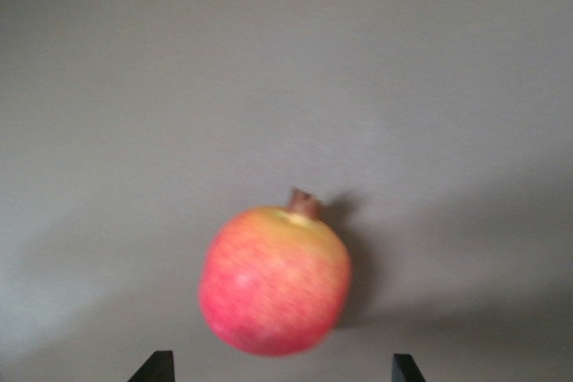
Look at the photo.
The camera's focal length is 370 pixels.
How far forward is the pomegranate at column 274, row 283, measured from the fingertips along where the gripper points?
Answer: 1.1 cm
